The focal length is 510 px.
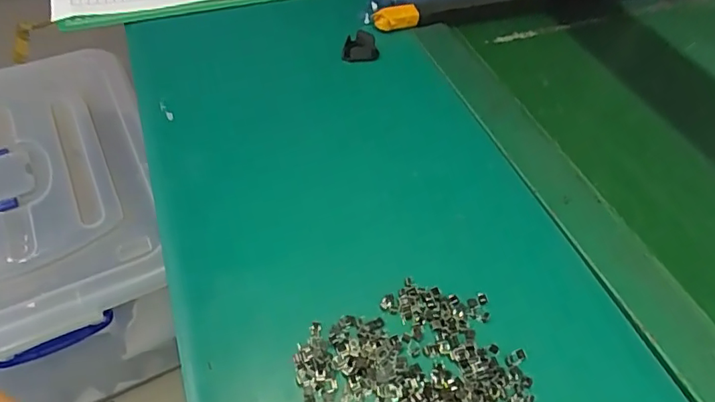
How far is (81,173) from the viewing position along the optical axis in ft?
2.892

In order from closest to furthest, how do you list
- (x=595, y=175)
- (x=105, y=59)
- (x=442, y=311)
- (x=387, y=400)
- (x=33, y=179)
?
(x=387, y=400) < (x=442, y=311) < (x=595, y=175) < (x=33, y=179) < (x=105, y=59)

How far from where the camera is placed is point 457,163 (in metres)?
0.423

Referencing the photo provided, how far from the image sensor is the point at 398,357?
1.094 feet

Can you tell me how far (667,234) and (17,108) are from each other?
107.1 centimetres

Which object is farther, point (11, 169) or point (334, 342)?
point (11, 169)

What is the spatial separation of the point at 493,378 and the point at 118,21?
0.531 m

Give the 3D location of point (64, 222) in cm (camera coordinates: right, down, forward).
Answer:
(-47.7, 3.5, 82.9)

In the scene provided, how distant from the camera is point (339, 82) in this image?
543mm

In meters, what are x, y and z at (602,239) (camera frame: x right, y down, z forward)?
(0.197, 0.031, 0.408)

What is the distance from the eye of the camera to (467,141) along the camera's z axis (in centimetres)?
42.1

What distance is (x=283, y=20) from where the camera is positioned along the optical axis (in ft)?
2.034

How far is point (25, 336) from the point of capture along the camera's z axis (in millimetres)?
704

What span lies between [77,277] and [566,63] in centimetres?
73.0

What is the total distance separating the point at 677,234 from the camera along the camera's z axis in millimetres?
429

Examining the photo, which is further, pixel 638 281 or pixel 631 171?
pixel 631 171

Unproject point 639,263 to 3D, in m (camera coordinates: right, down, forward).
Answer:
(0.221, 0.049, 0.399)

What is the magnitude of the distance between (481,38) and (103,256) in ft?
2.065

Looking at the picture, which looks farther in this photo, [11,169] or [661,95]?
[11,169]

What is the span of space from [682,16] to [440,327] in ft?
2.059

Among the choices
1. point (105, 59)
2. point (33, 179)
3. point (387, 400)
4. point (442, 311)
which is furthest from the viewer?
point (105, 59)

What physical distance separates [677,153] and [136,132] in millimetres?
1046

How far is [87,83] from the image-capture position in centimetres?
108.2
